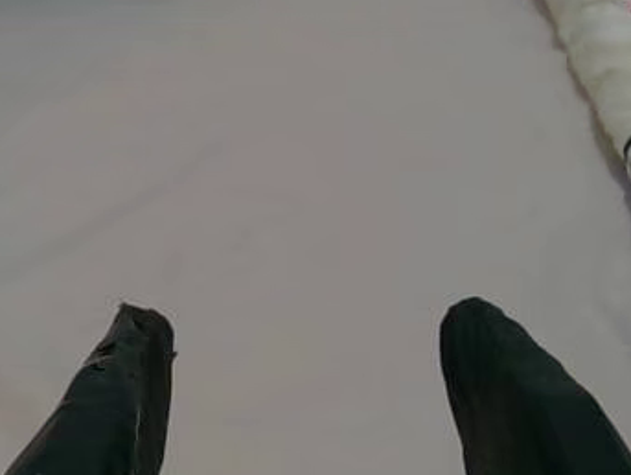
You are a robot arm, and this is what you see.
how far away is point (120, 411) from the camera in this shot
7.5 cm
point (630, 162) vs point (2, 113), which is further away
Point (2, 113)
Looking at this photo, what's the depth of point (247, 247)?
56.0 cm
point (560, 107) vs point (245, 24), which is further away
Point (245, 24)
what is distance of point (22, 335) to the camera
50.5 cm
